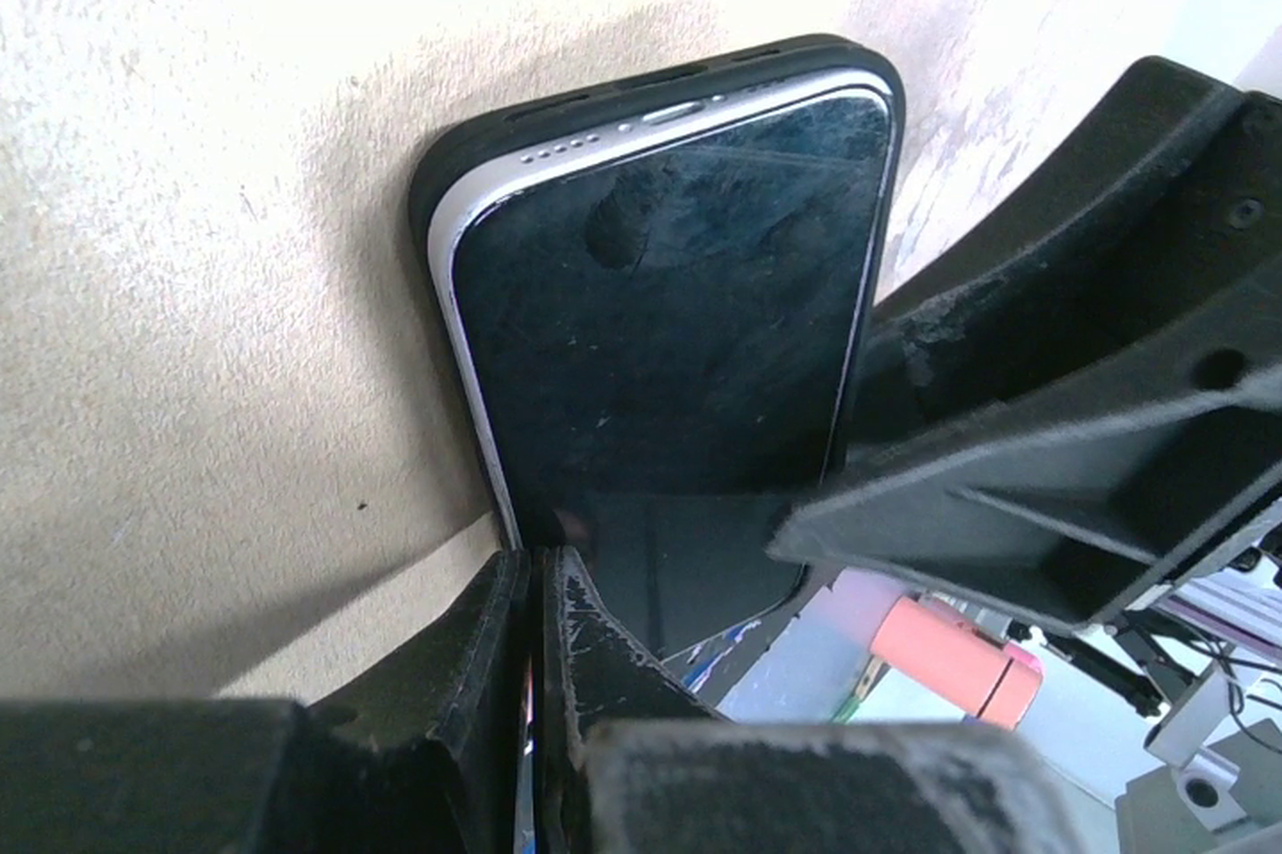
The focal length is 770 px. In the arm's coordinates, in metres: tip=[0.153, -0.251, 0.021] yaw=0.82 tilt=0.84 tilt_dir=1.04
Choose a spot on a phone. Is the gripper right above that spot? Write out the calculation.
Phone: pixel (646, 213)
Going straight down, the gripper lands at: (474, 518)
Error right in the picture ~ 0.016 m
Error up in the picture ~ 0.067 m
Picture right, in the arm's axes = (cos(yaw), sin(yaw)) = (cos(0.82), sin(0.82)) = (0.682, 0.731)
Picture up, in the arm's axes = (-sin(yaw), cos(yaw)) = (-0.731, 0.682)
Move = error right * picture right + error up * picture up = 0.016 * (0.682, 0.731) + 0.067 * (-0.731, 0.682) = (-0.038, 0.057) m
Goal = tip + move = (0.153, -0.251) + (-0.038, 0.057) = (0.115, -0.194) m
Distance to move = sqrt((-0.038)**2 + 0.057**2) = 0.069 m
Lined up (within 0.02 m)? 0.069 >= 0.02, so no
